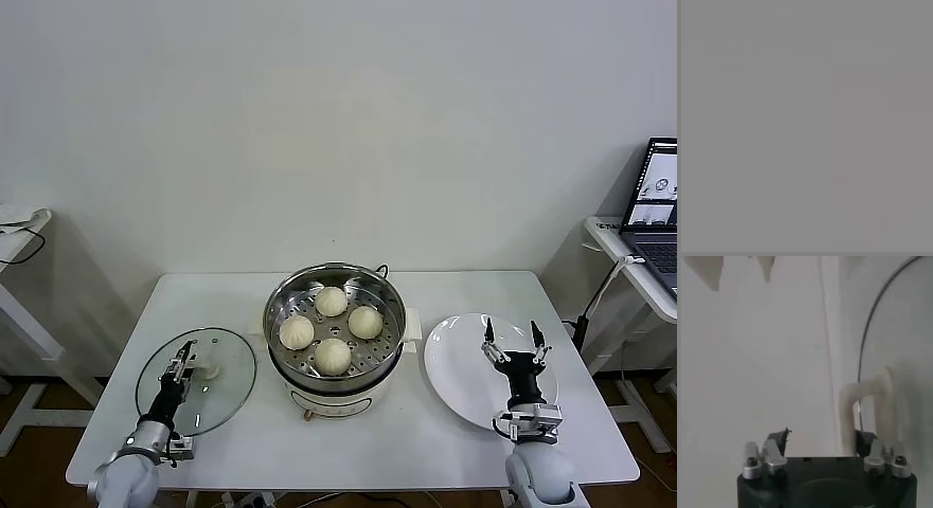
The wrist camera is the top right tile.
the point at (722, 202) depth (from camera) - 567 millimetres.
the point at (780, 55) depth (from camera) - 574 millimetres.
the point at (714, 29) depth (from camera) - 578 millimetres.
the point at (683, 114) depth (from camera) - 575 millimetres.
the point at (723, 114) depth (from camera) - 573 millimetres.
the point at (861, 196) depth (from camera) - 561 millimetres.
